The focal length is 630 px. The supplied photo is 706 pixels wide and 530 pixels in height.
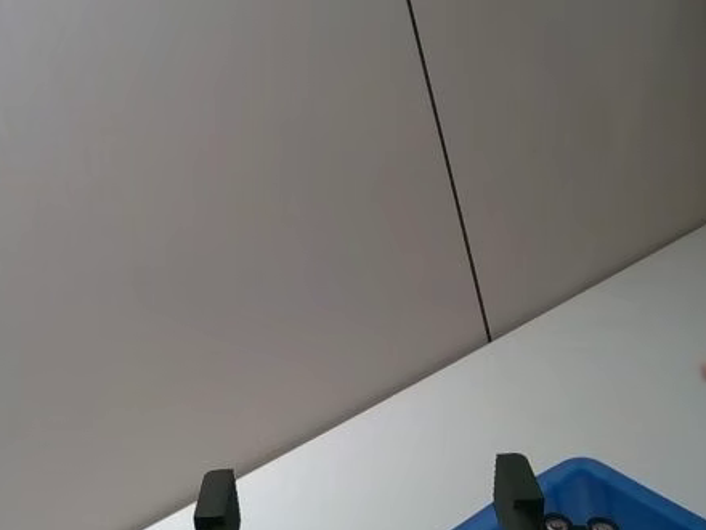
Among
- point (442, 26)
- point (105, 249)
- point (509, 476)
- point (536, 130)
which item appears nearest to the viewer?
point (509, 476)

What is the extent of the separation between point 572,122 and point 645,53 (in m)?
0.125

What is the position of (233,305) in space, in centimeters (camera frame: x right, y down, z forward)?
(-9.9, 3.4, 52.2)

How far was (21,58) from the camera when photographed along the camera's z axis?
1.399ft

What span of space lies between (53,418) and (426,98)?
41.2 cm

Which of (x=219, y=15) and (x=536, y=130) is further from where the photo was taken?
(x=536, y=130)

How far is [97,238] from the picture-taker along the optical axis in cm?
45.9

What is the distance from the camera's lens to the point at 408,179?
58.8 cm

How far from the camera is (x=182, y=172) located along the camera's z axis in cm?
48.6

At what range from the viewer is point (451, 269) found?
0.625 meters

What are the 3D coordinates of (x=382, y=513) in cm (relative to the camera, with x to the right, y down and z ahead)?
(2.1, 17.9, 45.5)

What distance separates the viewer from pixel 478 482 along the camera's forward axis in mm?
461

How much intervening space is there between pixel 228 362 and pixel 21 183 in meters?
0.210

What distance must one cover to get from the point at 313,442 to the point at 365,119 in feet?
0.946

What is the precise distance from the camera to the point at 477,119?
0.614 metres

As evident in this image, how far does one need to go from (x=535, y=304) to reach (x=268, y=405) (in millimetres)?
311

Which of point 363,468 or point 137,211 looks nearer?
point 137,211

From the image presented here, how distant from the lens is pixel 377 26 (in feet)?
1.812

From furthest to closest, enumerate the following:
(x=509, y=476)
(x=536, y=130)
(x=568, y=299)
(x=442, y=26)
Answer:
(x=568, y=299) > (x=536, y=130) > (x=442, y=26) > (x=509, y=476)

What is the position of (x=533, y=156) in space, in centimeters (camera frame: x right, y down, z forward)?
(18.3, -11.0, 65.1)

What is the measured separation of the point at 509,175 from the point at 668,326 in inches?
8.09

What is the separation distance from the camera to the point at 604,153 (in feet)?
2.276
